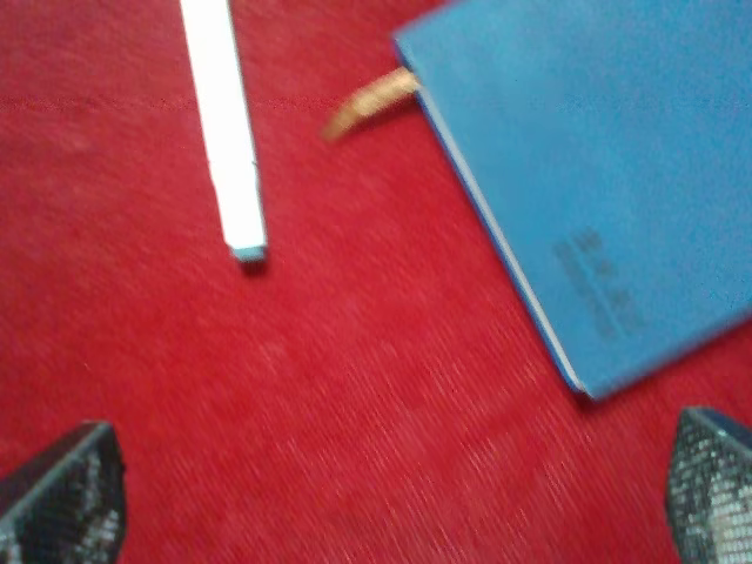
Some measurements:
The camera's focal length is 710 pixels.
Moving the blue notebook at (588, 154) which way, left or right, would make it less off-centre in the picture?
Left.
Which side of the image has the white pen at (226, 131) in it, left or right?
Left.
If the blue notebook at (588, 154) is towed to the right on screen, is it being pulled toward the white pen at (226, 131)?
No.
